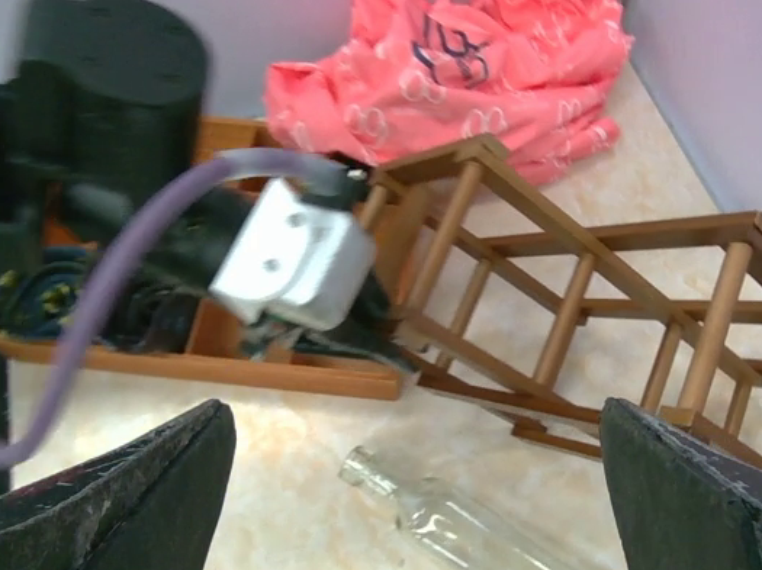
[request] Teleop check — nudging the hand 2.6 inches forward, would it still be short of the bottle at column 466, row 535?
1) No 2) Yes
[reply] 2)
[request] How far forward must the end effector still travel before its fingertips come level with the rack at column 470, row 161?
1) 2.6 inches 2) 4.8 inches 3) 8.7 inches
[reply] 3)
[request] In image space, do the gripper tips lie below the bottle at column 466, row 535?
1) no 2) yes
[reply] 1)
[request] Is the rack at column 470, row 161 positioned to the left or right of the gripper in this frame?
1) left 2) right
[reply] 2)
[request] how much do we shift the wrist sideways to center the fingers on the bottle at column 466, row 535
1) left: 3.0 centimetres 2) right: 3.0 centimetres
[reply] 2)
